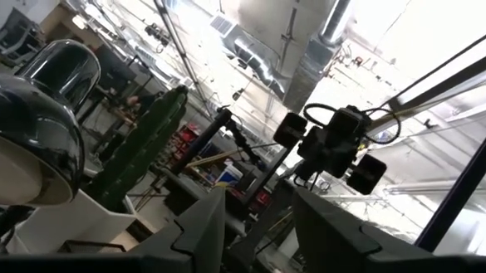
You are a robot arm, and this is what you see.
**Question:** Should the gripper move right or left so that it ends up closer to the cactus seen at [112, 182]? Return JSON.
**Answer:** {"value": "left"}

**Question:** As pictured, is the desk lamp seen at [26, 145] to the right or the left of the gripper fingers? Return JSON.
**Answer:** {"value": "left"}

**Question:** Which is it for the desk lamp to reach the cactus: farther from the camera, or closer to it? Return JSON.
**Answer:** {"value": "farther"}

